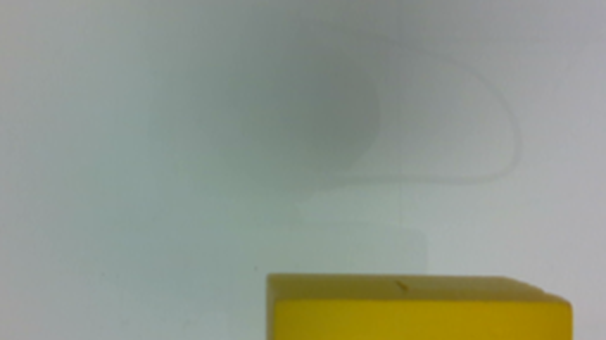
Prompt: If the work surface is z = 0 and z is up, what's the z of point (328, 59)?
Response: Its height is 0 mm.

